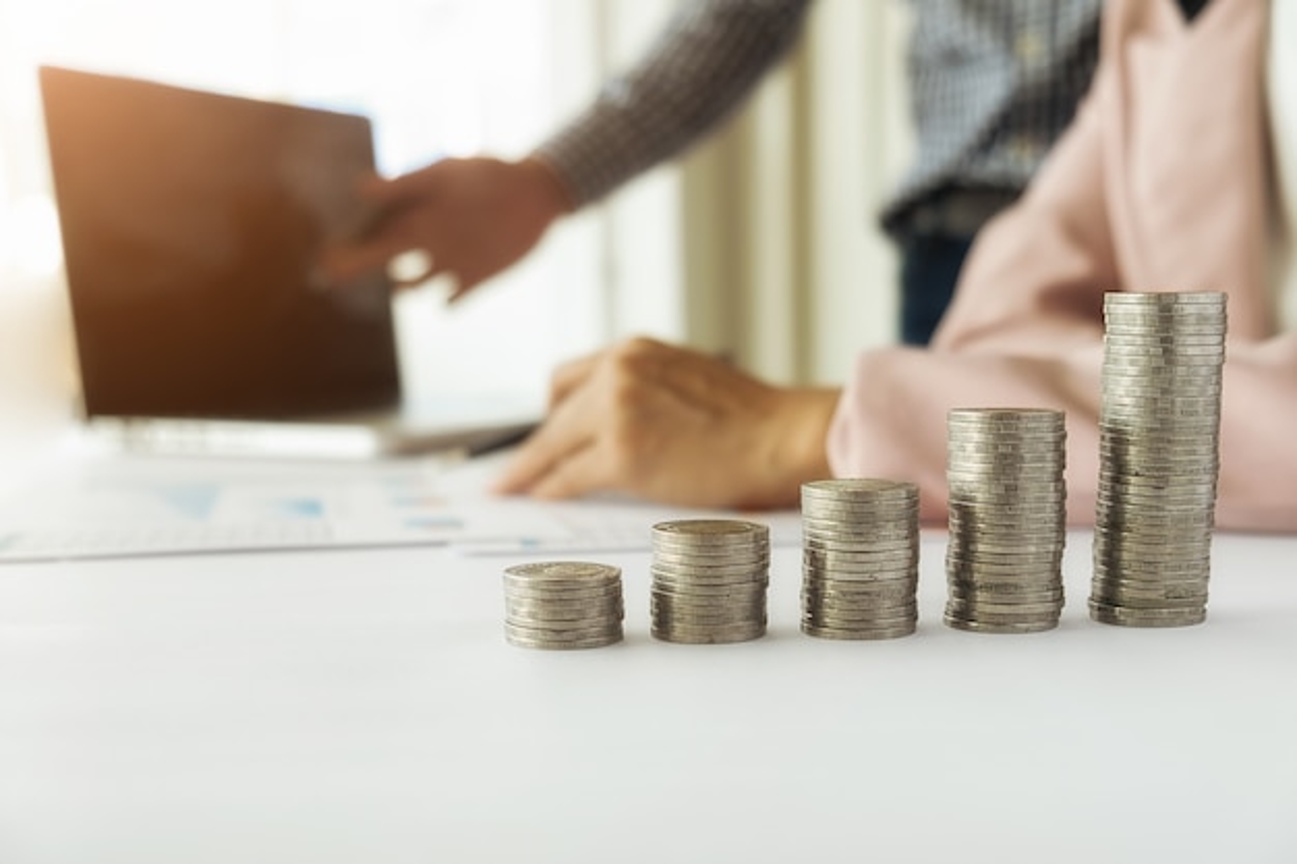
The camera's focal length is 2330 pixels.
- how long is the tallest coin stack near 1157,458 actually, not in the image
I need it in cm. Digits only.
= 6.7
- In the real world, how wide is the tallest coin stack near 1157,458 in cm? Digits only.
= 2.4
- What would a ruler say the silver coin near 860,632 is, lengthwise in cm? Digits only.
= 2.3
